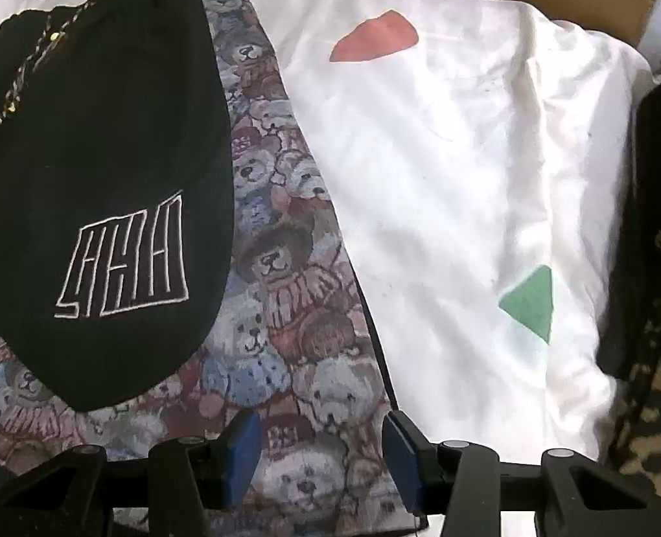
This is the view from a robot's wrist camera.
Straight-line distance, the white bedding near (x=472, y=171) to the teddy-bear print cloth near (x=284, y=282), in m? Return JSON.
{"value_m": 0.139}
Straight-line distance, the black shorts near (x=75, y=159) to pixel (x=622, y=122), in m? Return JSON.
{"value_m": 0.407}
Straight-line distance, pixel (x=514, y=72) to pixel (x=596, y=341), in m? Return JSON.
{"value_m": 0.206}
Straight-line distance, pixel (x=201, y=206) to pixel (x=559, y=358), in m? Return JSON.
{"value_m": 0.226}
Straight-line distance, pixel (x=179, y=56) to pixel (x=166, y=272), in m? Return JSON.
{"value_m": 0.195}
